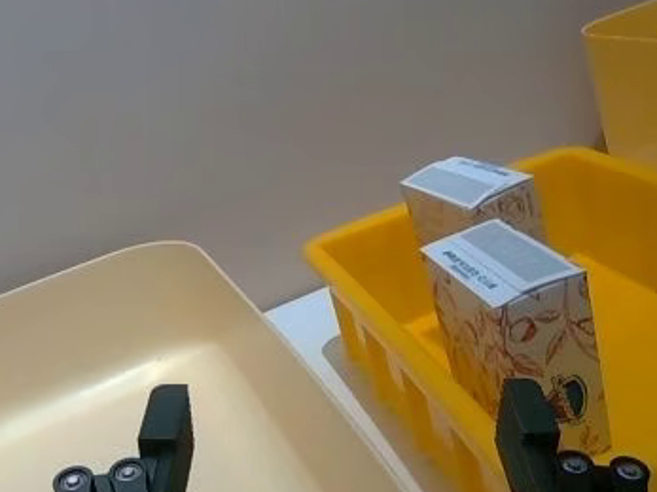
Depth of the point at x=171, y=84 from the viewer?
17.6 inches
what is distance of the point at x=319, y=210 to the camera
20.0 inches
Let me know the depth of the point at x=29, y=298.
17.2 inches
Report the depth value at the point at x=478, y=477.
10.7 inches
Quick one: depth of the point at x=466, y=199?
13.1 inches
distance from camera to the point at x=451, y=93?
20.5 inches
Estimate the true distance between the point at x=319, y=210 and the point at x=8, y=80.
8.2 inches
